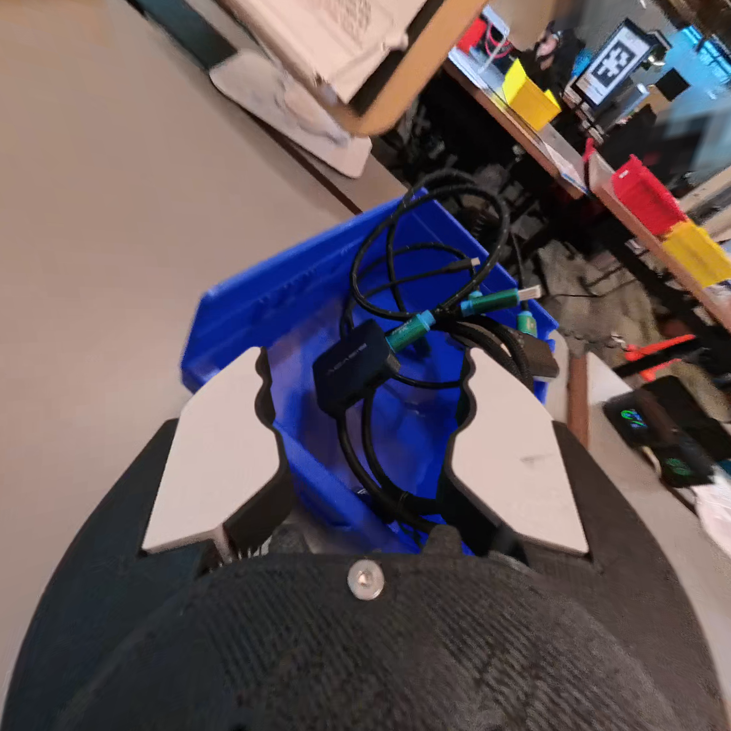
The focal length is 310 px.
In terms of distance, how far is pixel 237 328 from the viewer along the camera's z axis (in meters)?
0.199

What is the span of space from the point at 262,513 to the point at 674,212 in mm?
1832

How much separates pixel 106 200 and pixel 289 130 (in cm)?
28.5

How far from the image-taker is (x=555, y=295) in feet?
8.297

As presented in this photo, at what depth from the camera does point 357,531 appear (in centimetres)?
19.1

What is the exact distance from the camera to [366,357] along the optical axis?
202mm

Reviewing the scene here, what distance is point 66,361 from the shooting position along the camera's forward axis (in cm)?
19.6

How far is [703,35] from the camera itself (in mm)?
4248

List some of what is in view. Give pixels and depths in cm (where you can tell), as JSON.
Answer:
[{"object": "green connector", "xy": [409, 330], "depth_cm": 19.5}, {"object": "braided HDMI cable", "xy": [505, 221]}, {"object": "blue bin", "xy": [276, 300], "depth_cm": 21.8}, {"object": "black switch", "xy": [352, 366], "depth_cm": 20.6}]

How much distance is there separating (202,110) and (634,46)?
245.0cm

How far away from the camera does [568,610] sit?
0.048 m

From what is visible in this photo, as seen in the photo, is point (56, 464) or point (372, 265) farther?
point (372, 265)

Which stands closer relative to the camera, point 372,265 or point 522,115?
point 372,265

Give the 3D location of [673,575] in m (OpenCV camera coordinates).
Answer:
(0.054, 0.037, 0.054)

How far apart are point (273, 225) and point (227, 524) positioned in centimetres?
34.5

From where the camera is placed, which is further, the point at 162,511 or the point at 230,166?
the point at 230,166

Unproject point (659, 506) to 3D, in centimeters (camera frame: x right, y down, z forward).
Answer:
(41.7, 20.1, 43.5)

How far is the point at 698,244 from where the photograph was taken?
124.3 centimetres
